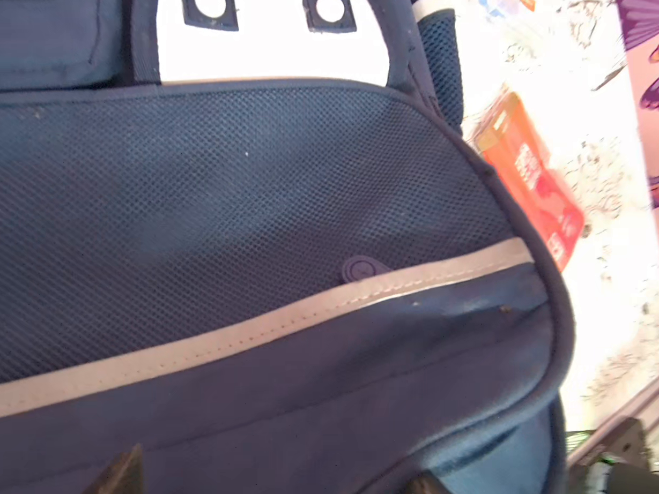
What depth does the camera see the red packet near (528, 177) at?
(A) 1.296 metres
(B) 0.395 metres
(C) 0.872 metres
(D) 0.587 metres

B

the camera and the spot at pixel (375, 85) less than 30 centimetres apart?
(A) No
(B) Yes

B

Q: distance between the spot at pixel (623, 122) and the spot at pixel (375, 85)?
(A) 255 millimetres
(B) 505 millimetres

B

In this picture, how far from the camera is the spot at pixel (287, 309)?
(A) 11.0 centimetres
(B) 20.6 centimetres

A

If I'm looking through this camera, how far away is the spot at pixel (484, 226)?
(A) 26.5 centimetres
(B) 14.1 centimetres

B

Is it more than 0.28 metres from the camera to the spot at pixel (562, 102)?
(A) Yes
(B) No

A

